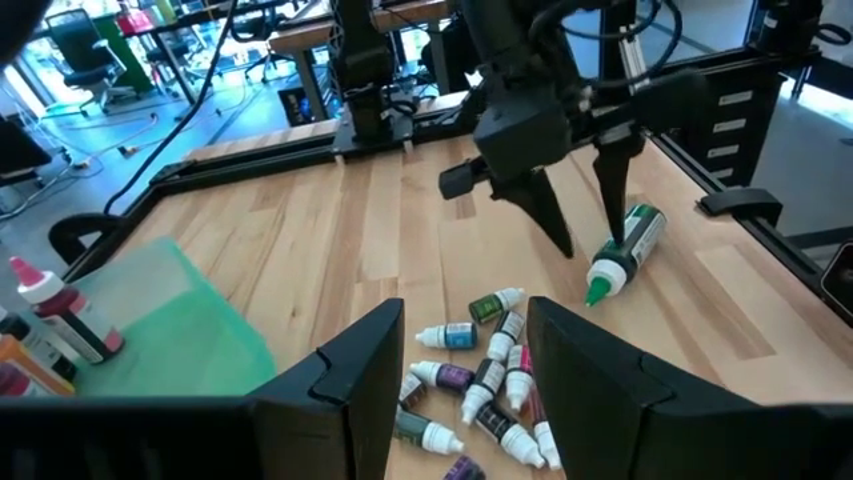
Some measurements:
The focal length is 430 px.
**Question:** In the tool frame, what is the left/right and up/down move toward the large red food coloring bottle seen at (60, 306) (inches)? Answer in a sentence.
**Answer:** Go 13.1 inches left and 4.8 inches down.

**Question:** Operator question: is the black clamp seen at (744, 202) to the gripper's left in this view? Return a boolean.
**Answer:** False

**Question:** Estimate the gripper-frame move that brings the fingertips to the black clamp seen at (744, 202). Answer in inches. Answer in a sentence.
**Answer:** Move 11.1 inches right, 1.7 inches down and 11.5 inches forward.

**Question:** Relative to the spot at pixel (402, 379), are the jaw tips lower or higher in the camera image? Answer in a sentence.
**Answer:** In the camera image, the jaw tips appear higher than the spot at pixel (402, 379).

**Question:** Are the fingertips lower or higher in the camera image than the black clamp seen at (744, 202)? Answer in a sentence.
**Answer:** In the camera image, the fingertips appear lower than the black clamp seen at (744, 202).

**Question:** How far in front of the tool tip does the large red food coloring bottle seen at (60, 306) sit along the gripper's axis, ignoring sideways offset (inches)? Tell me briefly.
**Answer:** Looks like 9.2 inches.

